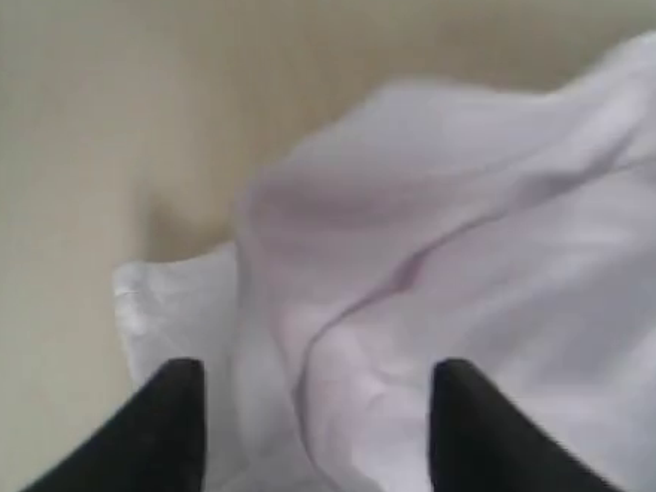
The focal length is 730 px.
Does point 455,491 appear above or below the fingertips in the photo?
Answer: below
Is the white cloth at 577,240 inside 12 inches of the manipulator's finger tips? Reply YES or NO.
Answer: YES
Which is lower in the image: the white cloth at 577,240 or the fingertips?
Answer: the fingertips
